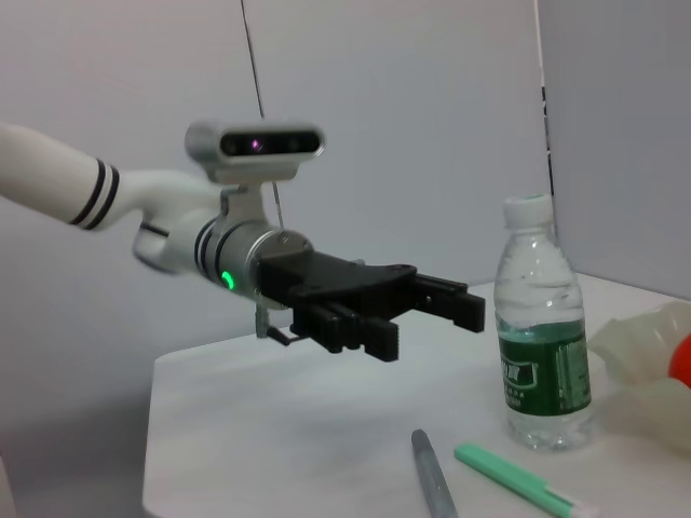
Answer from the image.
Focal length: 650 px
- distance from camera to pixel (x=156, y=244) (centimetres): 53.0
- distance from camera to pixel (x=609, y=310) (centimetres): 76.7
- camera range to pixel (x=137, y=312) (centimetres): 85.5
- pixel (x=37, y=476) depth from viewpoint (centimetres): 85.7
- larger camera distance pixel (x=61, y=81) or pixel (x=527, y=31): pixel (x=527, y=31)
